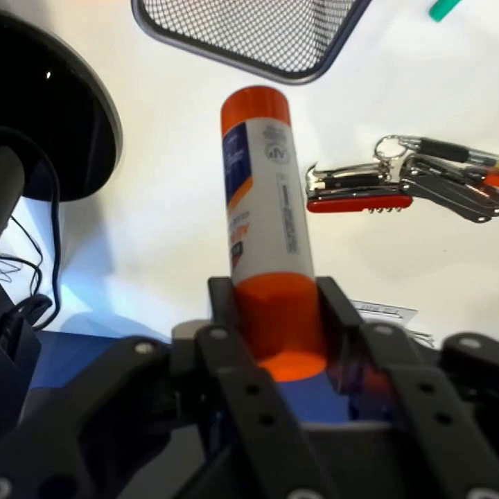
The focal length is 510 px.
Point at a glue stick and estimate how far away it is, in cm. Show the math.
Pixel: (269, 194)
Opposite edges: (228, 239), (307, 229)
Apparent span = sqrt((307 - 228)^2 + (239 - 229)^2) = 80 px
Real span ≈ 2.6 cm
Depth = focal length * real span / apparent span = 510 * 2.6 / 80 = 16.6 cm
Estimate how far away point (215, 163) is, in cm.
46.3
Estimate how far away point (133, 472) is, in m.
0.114
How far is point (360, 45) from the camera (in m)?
0.344
